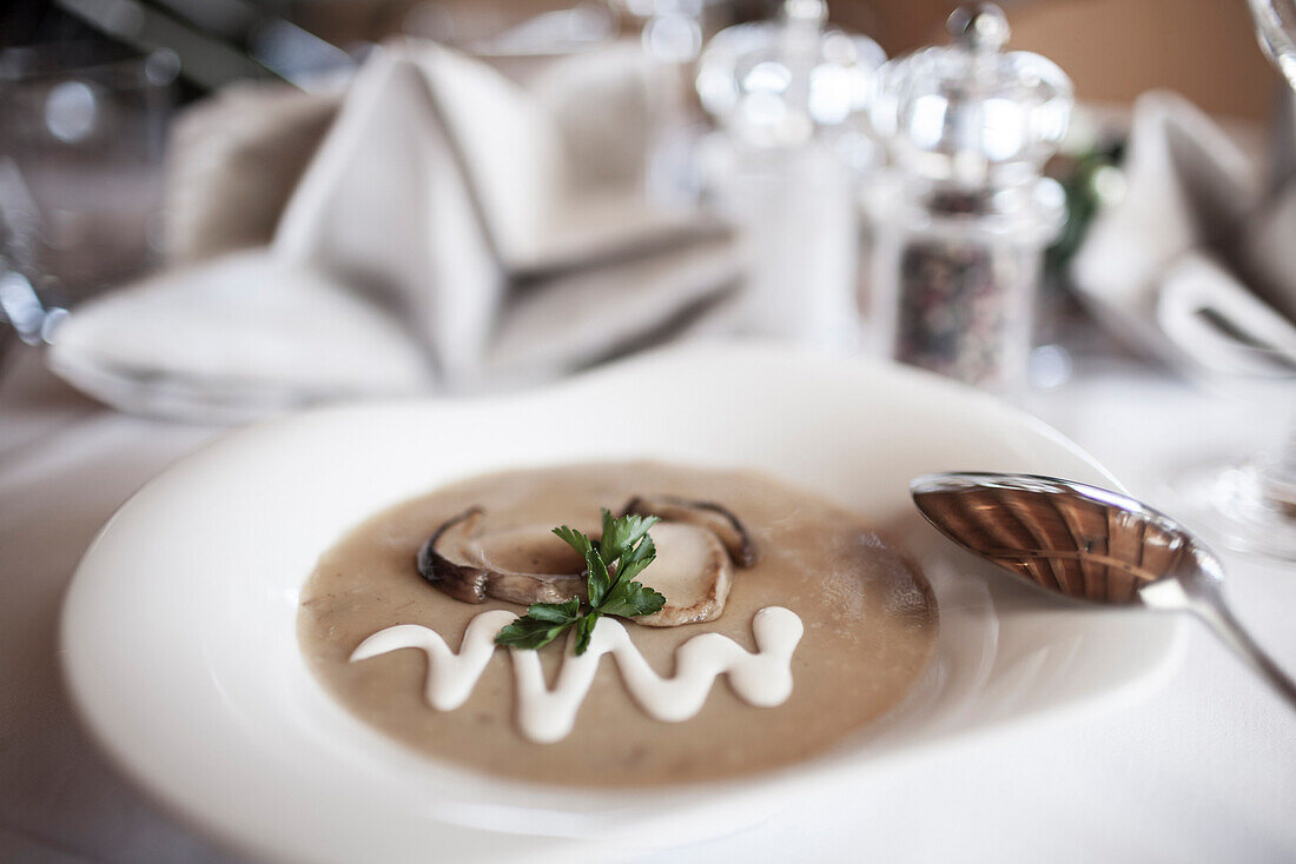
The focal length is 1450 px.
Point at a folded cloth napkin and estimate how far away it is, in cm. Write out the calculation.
Pixel: (404, 239)
Edge pixels: (63, 326), (726, 228)
Apparent size = √((726 - 63)² + (326 - 228)²) = 670 px
Actual size ≈ 21.6 cm
Distance = focal length · actual size / apparent size = 1450 · 21.6 / 670 = 46.7 cm
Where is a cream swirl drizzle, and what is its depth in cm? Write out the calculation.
Pixel: (581, 669)
Edge pixels: (351, 660), (791, 669)
Apparent size = √((791 - 351)² + (669 - 660)²) = 440 px
Actual size ≈ 8.8 cm
Distance = focal length · actual size / apparent size = 1450 · 8.8 / 440 = 29.0 cm
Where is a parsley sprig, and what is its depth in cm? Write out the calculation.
Pixel: (599, 584)
Edge pixels: (510, 646), (658, 520)
Apparent size = √((658 - 510)² + (646 - 520)²) = 194 px
Actual size ≈ 4.1 cm
Distance = focal length · actual size / apparent size = 1450 · 4.1 / 194 = 30.6 cm
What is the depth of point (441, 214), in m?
0.457
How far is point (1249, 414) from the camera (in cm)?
44.7
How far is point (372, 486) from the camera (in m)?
0.357
